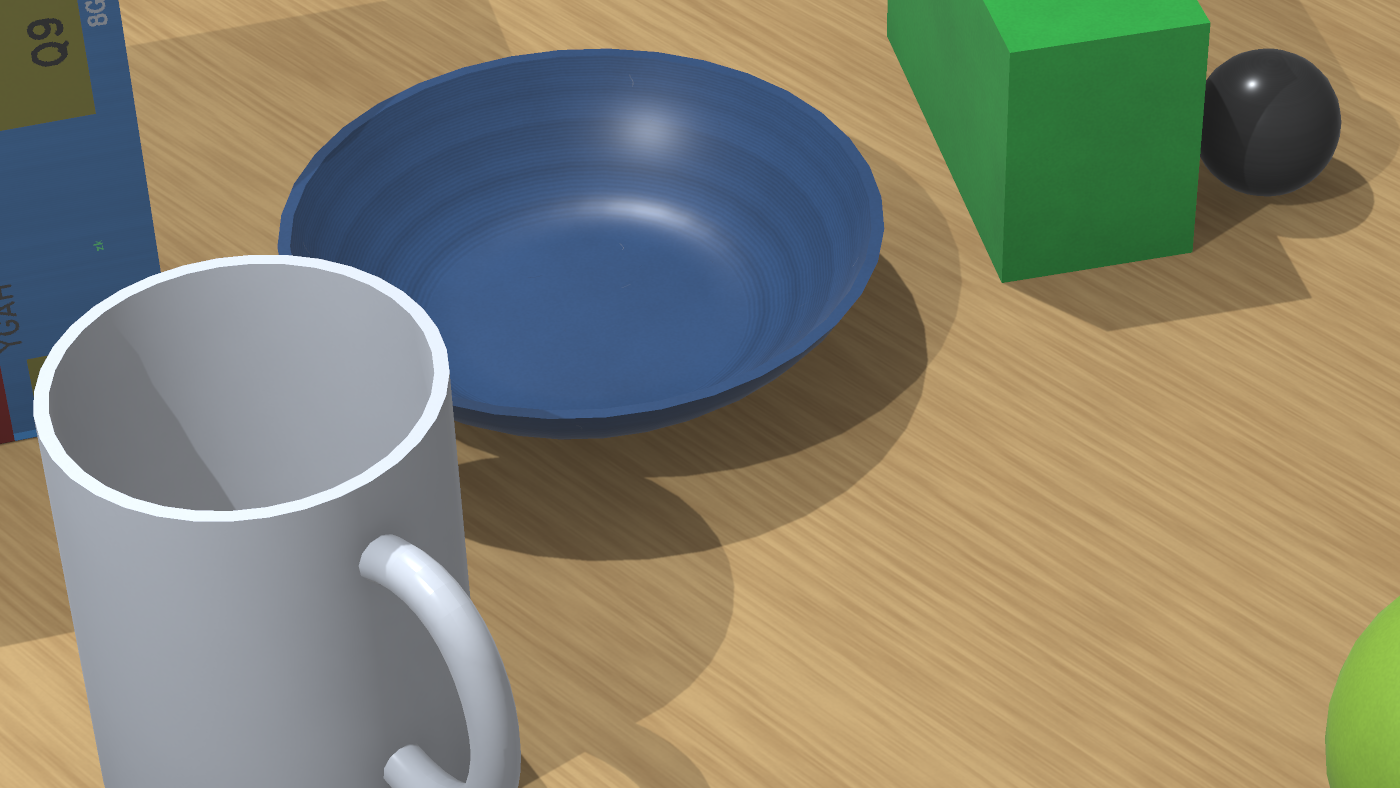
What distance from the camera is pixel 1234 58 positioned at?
0.902 meters

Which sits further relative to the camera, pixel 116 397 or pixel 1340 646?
pixel 1340 646

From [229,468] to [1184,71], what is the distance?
0.252 metres

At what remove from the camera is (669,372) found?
861mm

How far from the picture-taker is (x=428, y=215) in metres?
0.898

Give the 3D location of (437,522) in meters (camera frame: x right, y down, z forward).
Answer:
(-0.052, 0.025, 0.711)

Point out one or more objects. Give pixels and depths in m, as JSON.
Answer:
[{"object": "ball", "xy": [1268, 122], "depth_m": 0.888}, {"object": "mug", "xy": [280, 590], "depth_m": 0.690}]

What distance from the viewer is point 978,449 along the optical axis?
0.843m

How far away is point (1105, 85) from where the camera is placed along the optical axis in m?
0.858

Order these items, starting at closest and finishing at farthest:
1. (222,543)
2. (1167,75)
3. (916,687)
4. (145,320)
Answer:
(222,543) → (145,320) → (916,687) → (1167,75)

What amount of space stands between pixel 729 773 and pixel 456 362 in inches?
5.84

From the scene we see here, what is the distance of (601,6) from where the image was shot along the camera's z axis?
3.239ft

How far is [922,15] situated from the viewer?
3.043ft

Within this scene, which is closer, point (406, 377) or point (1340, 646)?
point (406, 377)

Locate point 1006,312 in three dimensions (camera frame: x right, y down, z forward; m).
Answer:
(0.075, -0.020, 0.881)

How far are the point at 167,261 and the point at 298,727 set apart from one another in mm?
222

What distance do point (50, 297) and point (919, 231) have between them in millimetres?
219

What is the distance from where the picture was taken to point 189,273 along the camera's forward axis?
735 mm
